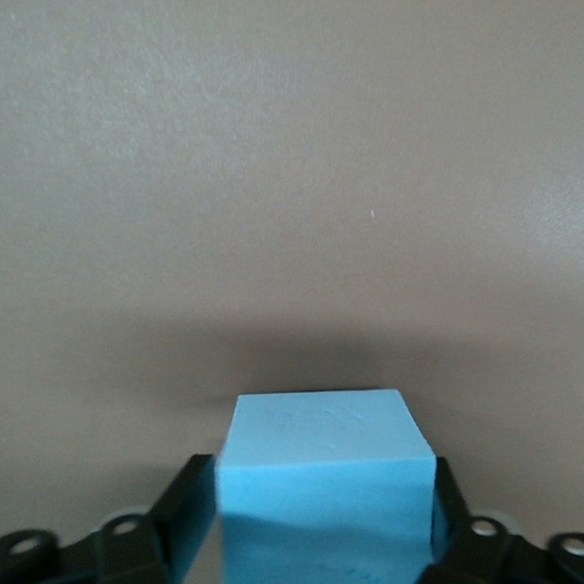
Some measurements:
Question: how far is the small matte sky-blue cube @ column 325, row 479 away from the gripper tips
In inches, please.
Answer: 1.5

